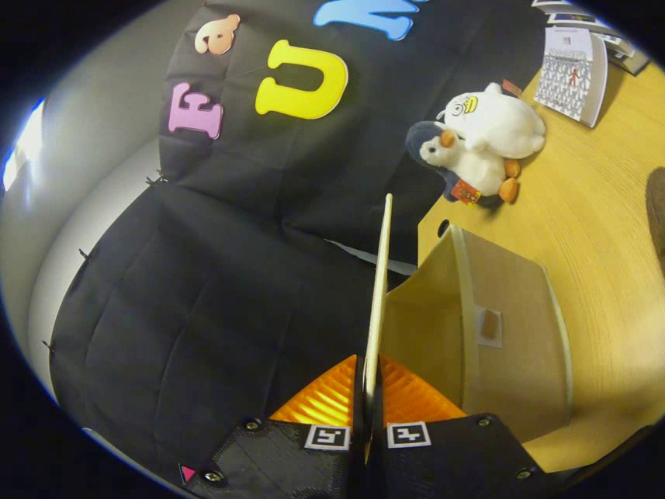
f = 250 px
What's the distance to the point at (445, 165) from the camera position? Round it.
It's roughly 0.42 m from the lens.
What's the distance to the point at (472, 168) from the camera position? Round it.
It's roughly 0.39 m from the lens.
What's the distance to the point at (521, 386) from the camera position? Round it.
It's roughly 0.13 m from the lens.
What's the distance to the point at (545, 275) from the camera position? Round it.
It's roughly 0.26 m from the lens.
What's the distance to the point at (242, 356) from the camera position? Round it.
It's roughly 0.80 m from the lens.
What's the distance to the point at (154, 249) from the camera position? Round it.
It's roughly 0.96 m from the lens.
